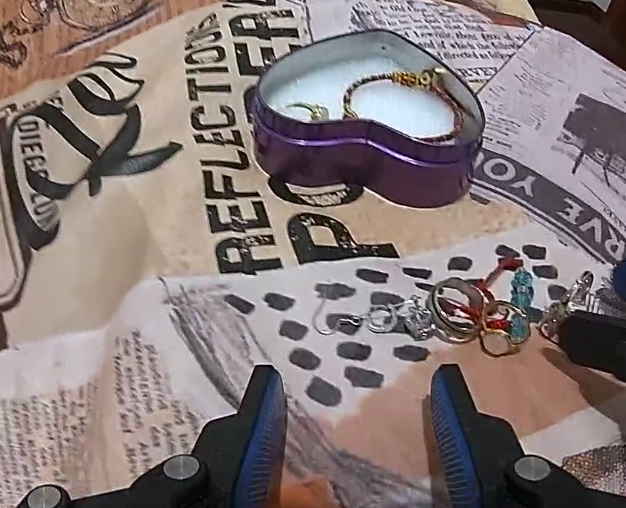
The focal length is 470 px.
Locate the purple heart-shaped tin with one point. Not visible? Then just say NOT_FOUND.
(366, 142)
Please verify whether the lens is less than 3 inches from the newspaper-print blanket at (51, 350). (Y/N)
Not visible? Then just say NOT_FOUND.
N
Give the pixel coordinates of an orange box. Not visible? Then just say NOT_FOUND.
NOT_FOUND
